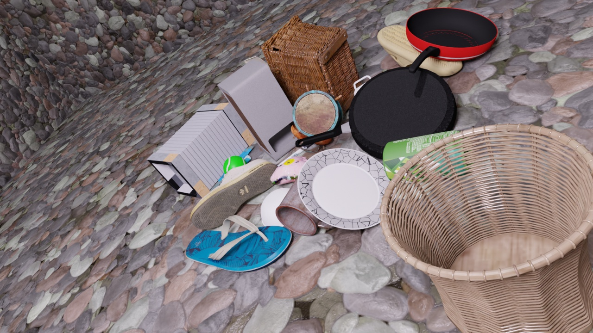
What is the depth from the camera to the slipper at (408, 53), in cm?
108.9
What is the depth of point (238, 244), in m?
0.880
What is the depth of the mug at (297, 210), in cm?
84.9
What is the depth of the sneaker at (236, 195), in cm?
104.2
